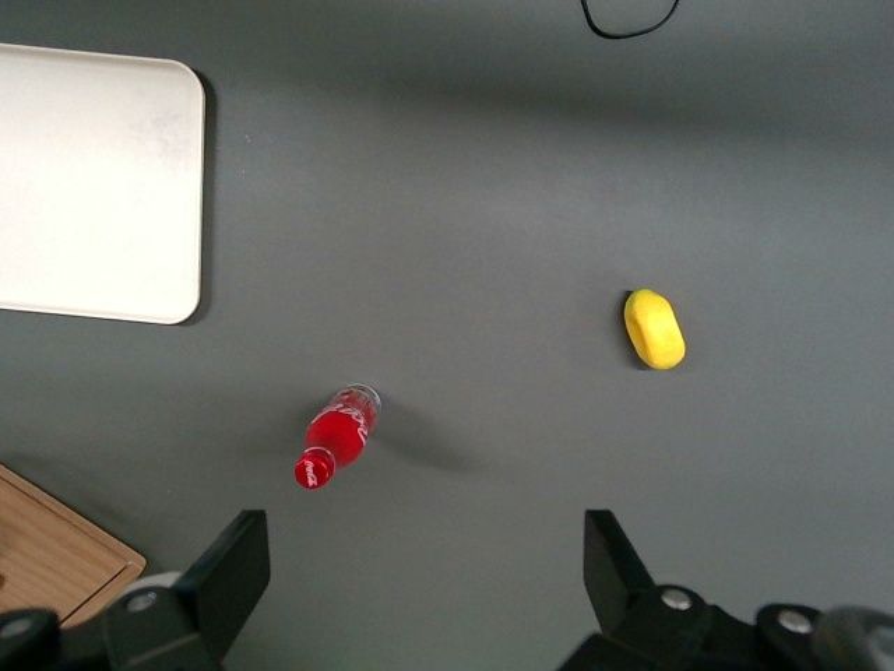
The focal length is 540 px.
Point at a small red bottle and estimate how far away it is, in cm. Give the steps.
Location: (337, 436)
Opposite edges: (316, 418), (358, 455)
Size in the image = sqrt((358 - 316)**2 + (455 - 418)**2) = 56 px
Actual size ~ 5.0 cm
Distance = focal length * actual size / size in the image = 540 * 5.0 / 56 = 48.2 cm
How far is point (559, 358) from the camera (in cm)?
59.2
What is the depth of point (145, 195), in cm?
56.6
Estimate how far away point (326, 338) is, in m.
0.59
